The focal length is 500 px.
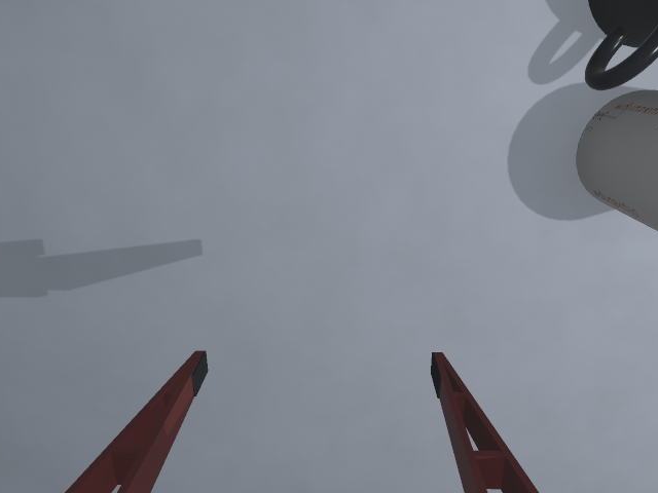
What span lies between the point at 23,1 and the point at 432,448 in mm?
418

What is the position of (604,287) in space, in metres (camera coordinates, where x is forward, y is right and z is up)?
(0.349, 0.195, -0.029)

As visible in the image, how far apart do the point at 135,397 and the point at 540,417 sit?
31.7cm

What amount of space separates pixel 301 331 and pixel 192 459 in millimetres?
151

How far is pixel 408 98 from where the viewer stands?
309mm

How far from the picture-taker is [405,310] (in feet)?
1.179

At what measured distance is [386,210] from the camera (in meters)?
0.334

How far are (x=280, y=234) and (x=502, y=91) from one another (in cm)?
17.0

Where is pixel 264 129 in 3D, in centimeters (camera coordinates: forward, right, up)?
(31.9, -4.1, 7.4)

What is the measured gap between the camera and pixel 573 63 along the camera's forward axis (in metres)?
0.300

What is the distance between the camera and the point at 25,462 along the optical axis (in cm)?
41.5

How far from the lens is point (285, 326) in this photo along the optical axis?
36.6 centimetres

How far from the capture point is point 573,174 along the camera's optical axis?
1.058ft

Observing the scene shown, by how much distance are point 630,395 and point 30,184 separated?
0.461 meters

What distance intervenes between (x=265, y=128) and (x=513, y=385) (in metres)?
0.264

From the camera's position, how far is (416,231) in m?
0.339

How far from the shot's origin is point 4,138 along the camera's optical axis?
1.066ft

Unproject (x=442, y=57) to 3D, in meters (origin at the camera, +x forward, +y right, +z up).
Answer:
(0.301, 0.069, 0.115)

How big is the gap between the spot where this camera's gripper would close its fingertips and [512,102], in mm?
225
